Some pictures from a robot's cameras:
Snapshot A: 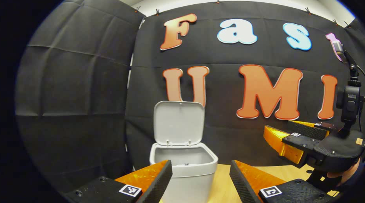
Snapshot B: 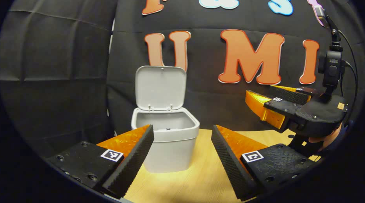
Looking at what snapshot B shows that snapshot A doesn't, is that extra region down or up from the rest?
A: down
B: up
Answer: A
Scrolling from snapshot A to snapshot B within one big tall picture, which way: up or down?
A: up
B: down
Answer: B
